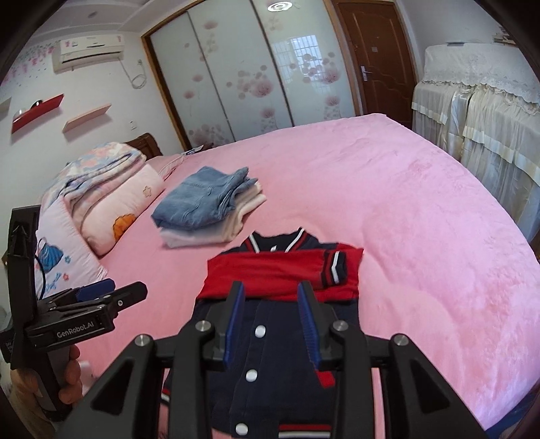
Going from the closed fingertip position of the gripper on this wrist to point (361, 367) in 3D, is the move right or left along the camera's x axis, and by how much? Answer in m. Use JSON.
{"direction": "right", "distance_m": 0.029}

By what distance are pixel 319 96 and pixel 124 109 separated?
1.97 meters

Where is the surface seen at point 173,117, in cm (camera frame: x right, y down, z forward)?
(-119.7, -141.6, 205.3)

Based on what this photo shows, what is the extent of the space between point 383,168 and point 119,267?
3.196ft

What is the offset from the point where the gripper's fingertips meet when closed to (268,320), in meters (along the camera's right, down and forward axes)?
(-0.004, 0.104, 0.181)

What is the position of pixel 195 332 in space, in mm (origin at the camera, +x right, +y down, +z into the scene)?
(-30, 40, 72)

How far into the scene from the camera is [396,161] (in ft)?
1.95

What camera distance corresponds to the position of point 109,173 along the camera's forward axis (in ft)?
2.43

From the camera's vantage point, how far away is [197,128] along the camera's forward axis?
2167 millimetres

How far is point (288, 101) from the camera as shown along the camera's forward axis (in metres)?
1.81

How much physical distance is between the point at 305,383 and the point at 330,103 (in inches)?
87.56

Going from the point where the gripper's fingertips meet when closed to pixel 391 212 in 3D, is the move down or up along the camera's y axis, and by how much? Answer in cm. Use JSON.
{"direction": "up", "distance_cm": 8.4}

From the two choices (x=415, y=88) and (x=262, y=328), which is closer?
(x=262, y=328)

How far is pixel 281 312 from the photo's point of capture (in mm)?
317

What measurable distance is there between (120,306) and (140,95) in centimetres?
243.4

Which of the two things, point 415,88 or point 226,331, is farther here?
point 415,88

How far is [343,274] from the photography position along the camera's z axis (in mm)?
314

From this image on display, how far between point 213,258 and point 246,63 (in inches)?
82.97

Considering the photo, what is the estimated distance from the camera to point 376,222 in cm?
41.9

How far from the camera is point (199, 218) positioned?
1.657ft

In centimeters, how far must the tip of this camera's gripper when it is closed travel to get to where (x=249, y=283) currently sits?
25.3

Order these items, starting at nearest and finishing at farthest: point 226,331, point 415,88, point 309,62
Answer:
point 226,331
point 415,88
point 309,62

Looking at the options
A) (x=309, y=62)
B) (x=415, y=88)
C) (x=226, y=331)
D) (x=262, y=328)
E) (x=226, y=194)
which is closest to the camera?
(x=226, y=331)

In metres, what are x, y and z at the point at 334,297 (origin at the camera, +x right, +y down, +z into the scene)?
(0.100, 0.101, 0.303)

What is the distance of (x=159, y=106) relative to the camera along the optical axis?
1.83 metres

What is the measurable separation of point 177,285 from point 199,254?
108 mm

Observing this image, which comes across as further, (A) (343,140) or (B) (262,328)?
(A) (343,140)
